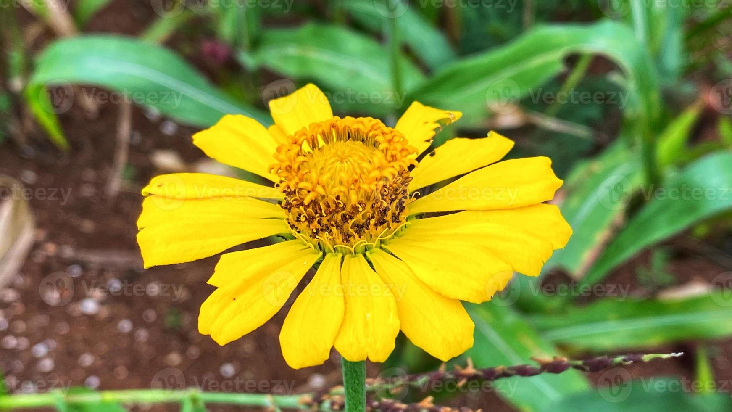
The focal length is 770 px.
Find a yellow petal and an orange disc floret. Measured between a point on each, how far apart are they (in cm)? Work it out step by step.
Yellow petal: at (496, 188), depth ~ 11.5 cm
Orange disc floret: at (346, 182), depth ~ 11.9 cm
Difference across the image ~ 2.2 cm
Depth difference = 11.9 - 11.5 = 0.4 cm
Straight-line distance = sqrt(difference across the image**2 + depth difference**2) = sqrt(2.2**2 + 0.4**2) = 2.2 cm
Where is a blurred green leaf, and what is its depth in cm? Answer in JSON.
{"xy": [541, 67], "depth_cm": 19.5}
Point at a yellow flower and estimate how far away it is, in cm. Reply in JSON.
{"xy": [354, 228], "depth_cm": 11.8}
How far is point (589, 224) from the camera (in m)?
0.206
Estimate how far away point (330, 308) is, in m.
0.102
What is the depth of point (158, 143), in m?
0.275
